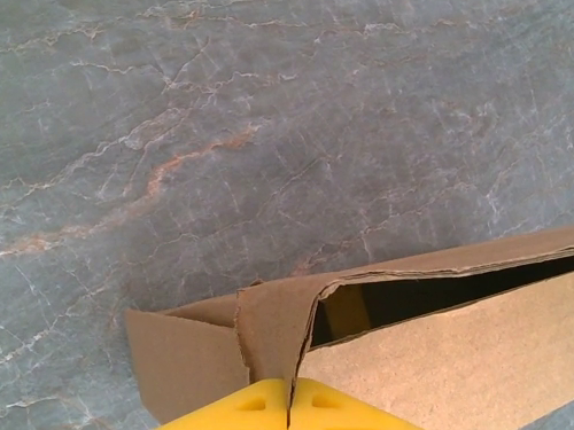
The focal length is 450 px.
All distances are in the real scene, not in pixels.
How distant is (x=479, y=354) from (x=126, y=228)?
20.3 cm

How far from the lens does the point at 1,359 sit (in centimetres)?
22.9

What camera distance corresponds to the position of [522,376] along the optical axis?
0.162 meters

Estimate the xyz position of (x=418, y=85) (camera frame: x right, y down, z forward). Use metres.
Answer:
(0.112, -0.110, 0.390)

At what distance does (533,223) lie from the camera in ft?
1.427

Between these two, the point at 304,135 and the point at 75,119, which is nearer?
the point at 75,119

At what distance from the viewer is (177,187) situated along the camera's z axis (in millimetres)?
284

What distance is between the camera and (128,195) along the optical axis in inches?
10.64

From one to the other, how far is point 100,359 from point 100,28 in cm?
19.8

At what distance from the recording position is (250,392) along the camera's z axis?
82mm

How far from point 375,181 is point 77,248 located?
219 mm

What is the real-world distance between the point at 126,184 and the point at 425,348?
0.203 m

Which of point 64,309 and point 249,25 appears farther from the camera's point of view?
point 249,25

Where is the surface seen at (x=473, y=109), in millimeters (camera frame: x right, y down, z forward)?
(170, -96, 417)

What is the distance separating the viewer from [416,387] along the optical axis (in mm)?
134

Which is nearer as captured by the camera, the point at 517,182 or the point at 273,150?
the point at 273,150

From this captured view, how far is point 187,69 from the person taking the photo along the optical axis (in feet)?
0.979
